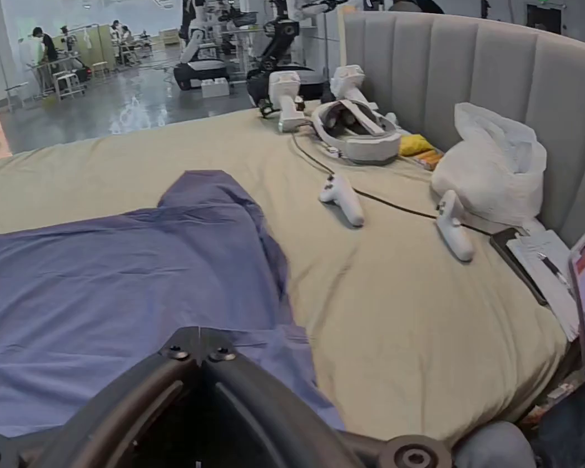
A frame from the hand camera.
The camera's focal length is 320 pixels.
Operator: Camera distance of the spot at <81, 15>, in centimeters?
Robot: Roughly 455.9cm.
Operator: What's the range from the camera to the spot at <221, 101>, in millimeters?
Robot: Around 3111mm.
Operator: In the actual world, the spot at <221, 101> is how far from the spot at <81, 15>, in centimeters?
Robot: I'd say 508.9cm.
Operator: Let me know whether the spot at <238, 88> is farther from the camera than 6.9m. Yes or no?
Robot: No
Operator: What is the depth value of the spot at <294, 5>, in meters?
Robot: Close to 2.149m.
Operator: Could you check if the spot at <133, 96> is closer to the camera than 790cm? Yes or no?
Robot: Yes
